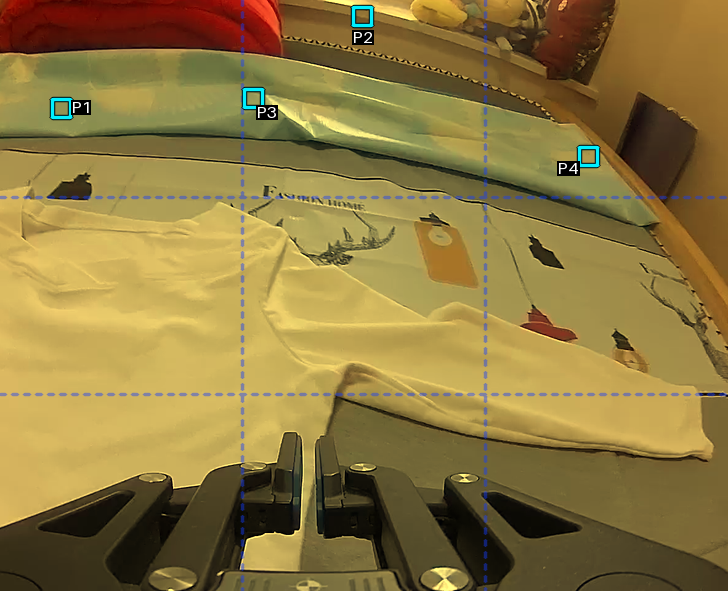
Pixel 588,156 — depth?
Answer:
36 inches
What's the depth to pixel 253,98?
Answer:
27 inches
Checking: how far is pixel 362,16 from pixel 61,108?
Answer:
34 inches
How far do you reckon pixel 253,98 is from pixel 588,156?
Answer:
28 inches
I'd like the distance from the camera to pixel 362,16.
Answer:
45 inches
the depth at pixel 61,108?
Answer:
23 inches
